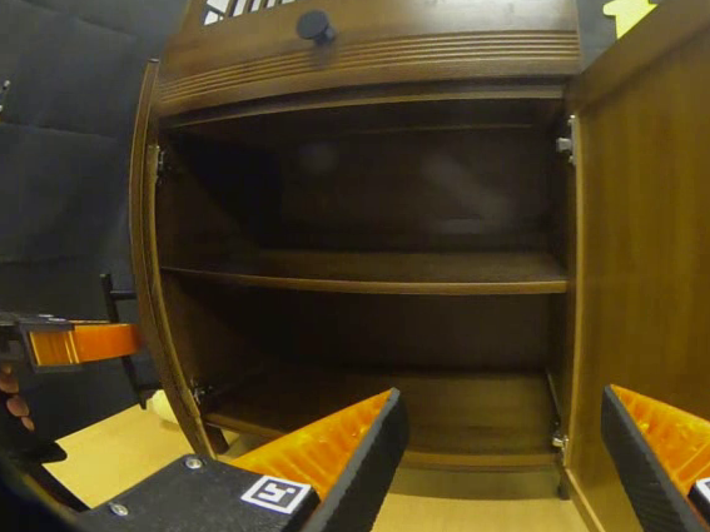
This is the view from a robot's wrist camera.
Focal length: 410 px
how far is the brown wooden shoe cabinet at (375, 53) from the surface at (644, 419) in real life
16.9 in

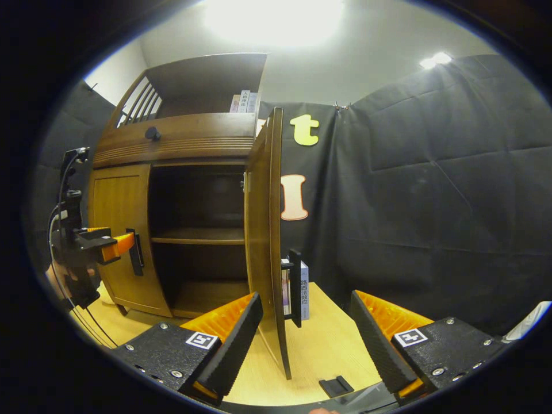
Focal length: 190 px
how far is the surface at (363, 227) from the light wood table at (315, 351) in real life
25.0 in

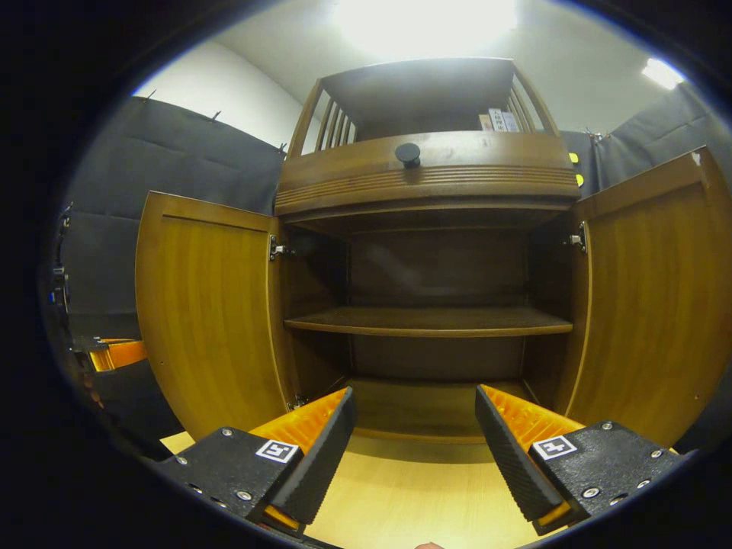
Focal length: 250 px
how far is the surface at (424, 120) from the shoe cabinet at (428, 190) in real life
23.6 in

